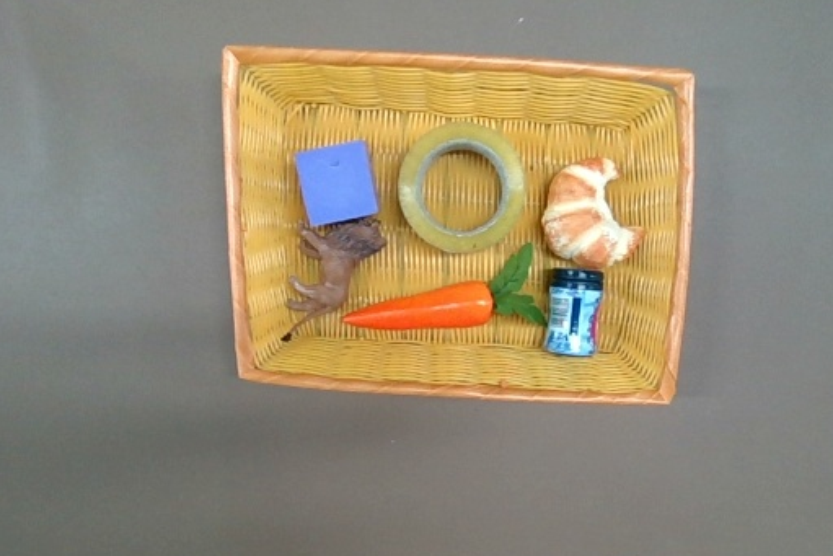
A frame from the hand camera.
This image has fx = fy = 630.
[request] To tow the brown wicker basket at (290, 98) further from the centre of the photo, which side of it should the rope be tied to, left or right?
[reply] Left.
[request] Hit the brown wicker basket at (290, 98) sideways toward the farthest side edge of the frame. Which way is that, left or right?
[reply] Right.
[request] On a crowded shelf, which would be easier to squeeze into a gap, the tape or the brown wicker basket at (290, 98)?
[reply] The tape.
[request] If a label said the tape is longer than the brown wicker basket at (290, 98), would the label be inaccurate?
[reply] Yes.
